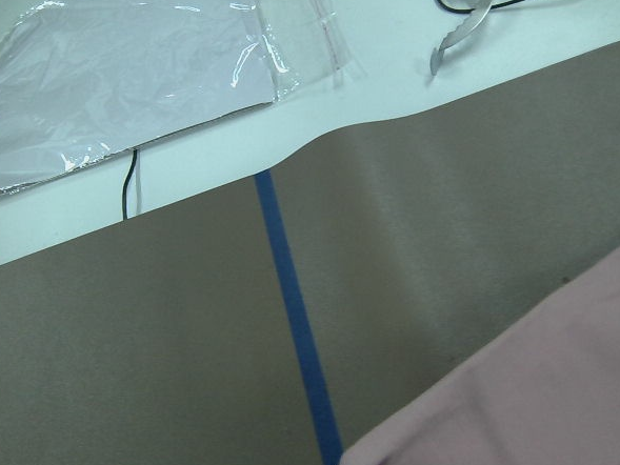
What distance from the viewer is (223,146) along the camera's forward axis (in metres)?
0.35

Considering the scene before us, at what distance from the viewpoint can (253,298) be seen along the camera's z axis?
26.4cm

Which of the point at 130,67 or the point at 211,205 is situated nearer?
the point at 211,205

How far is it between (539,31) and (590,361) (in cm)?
21.4

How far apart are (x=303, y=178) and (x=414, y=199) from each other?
68mm

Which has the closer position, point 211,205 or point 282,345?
point 282,345

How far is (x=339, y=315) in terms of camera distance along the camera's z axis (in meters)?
0.25

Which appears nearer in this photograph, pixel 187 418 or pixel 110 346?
pixel 187 418

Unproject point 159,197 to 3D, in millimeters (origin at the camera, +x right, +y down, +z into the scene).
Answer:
(-107, -25, 349)

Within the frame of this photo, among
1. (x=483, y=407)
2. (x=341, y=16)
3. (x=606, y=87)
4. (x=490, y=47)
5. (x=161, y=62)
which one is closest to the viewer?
(x=483, y=407)

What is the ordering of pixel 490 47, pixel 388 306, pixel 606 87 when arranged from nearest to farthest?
pixel 388 306
pixel 606 87
pixel 490 47

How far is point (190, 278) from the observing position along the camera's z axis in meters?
0.28

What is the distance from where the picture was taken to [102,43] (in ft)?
1.47

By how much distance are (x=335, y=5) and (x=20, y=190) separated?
290mm

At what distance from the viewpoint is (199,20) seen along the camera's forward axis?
1.390 ft

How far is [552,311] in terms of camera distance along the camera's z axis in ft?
0.67

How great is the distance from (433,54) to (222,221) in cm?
17.8

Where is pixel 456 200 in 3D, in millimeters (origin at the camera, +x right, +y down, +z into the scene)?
(77, -17, 258)

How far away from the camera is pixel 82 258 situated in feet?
1.02

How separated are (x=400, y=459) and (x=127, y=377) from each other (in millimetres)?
156

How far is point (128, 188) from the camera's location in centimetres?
36.1

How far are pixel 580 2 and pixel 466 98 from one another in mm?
104

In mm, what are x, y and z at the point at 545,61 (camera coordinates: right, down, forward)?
(142, -103, 297)
